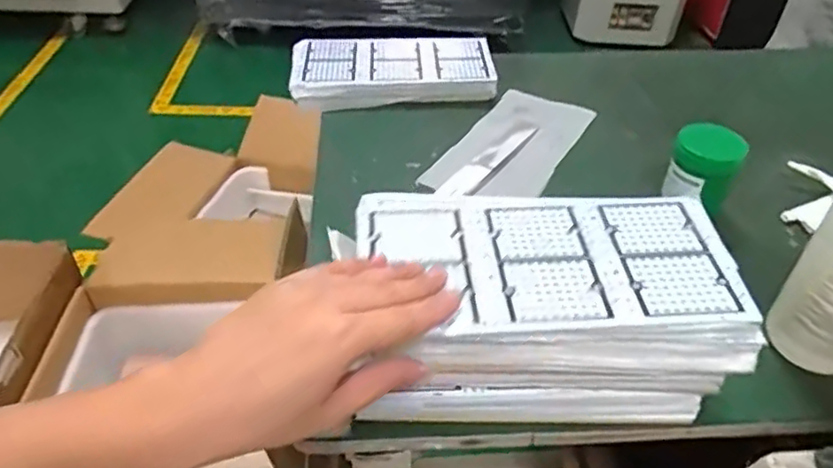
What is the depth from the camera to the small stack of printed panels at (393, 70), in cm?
80.7
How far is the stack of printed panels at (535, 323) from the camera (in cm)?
45.5
